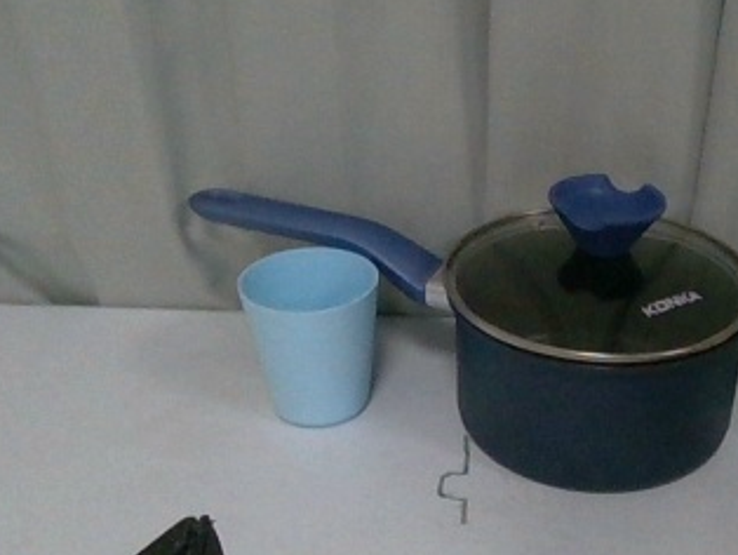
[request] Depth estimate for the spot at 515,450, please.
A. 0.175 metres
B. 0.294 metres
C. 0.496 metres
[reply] C
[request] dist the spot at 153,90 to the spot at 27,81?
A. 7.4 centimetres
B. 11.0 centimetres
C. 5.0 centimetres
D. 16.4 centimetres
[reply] A
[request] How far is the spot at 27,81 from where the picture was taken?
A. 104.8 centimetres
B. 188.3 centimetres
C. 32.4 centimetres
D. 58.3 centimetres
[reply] D
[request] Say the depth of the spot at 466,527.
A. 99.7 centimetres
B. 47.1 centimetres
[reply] B
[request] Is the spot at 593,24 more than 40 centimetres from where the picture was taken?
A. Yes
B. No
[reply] A
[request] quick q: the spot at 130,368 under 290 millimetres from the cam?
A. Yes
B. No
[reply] B
